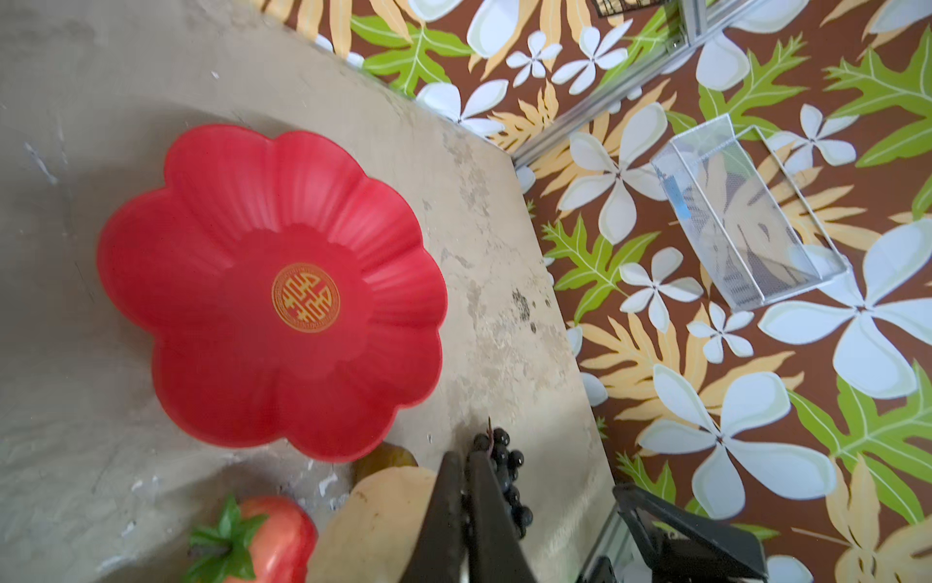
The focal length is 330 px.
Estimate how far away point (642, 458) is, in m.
0.665
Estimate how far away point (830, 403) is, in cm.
49.5
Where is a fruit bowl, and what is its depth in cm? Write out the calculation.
Pixel: (273, 270)
Edge pixels: (153, 354), (417, 223)
Size in pixels = √((417 - 153)² + (354 - 223)²) = 295 px
Physical size ≈ 23.8 cm
Distance = focal length · physical size / size in pixels = 330 · 23.8 / 295 = 26.6 cm
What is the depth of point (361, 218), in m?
0.340
